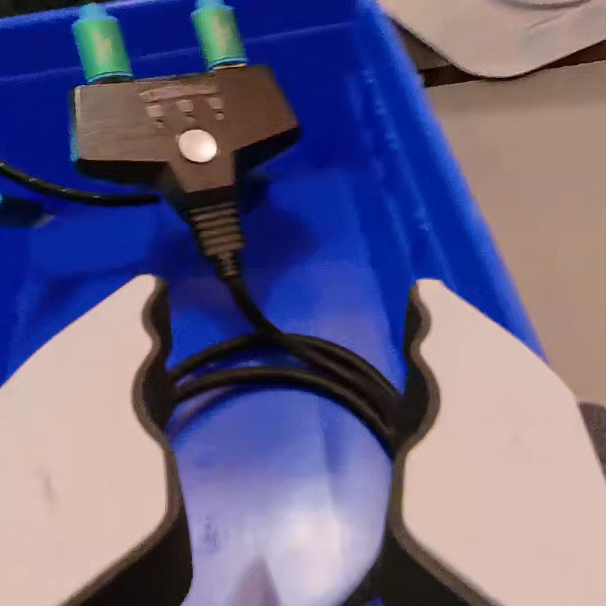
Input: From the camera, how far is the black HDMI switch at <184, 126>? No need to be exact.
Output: 0.26 m
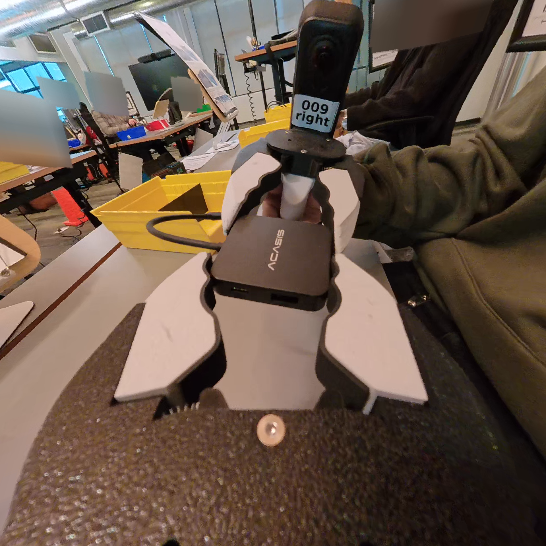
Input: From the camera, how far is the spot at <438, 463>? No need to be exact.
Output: 0.04 m
